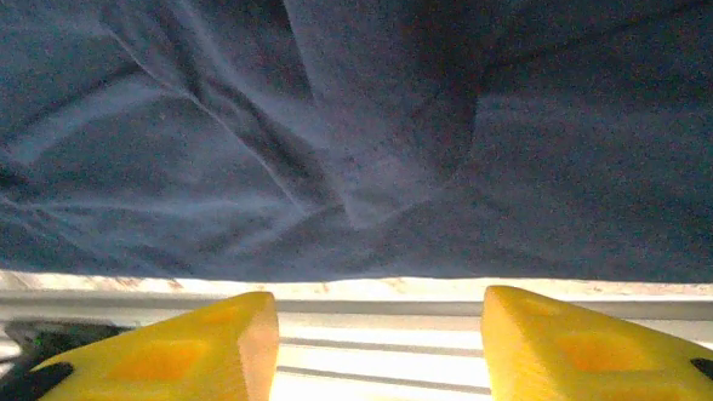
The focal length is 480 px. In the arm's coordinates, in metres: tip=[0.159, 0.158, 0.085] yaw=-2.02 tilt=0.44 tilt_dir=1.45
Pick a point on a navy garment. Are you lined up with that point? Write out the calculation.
Navy garment: at (289, 59)
Going straight down, the gripper lands at: (469, 133)
Offset right in the image ≈ -0.057 m
Offset up in the image ≈ 0.018 m
Image right, in the arm's axes = (cos(yaw), sin(yaw)) = (cos(-2.02), sin(-2.02)) = (-0.434, -0.901)
Image up, in the arm's axes = (-sin(yaw), cos(yaw)) = (0.901, -0.434)
Move = offset right × image right + offset up × image up = -0.057 × (-0.434, -0.901) + 0.018 × (0.901, -0.434) = (0.041, 0.044) m
Target = tip + move = (0.159, 0.158) + (0.041, 0.044) = (0.200, 0.202) m
Length of the move = √(0.041² + 0.044²) = 0.060 m
Lined up (within 0.02 m)? 0.060 ≥ 0.02, so no
